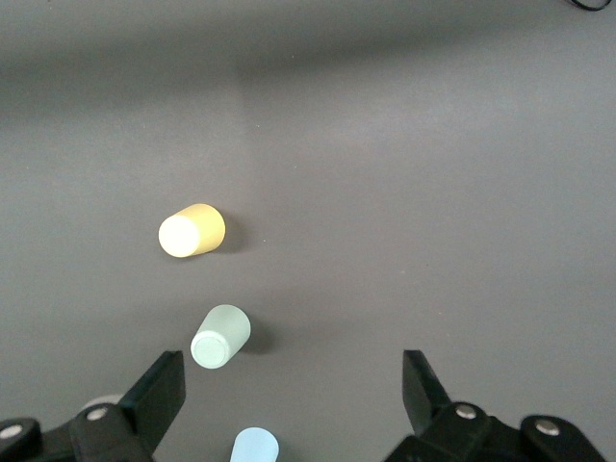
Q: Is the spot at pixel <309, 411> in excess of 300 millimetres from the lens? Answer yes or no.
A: Yes.
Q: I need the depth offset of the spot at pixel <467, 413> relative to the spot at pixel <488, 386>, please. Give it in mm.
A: -486 millimetres.
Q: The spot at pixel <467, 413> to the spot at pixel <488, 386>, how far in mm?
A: 576 millimetres.
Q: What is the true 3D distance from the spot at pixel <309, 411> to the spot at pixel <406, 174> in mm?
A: 413 millimetres.
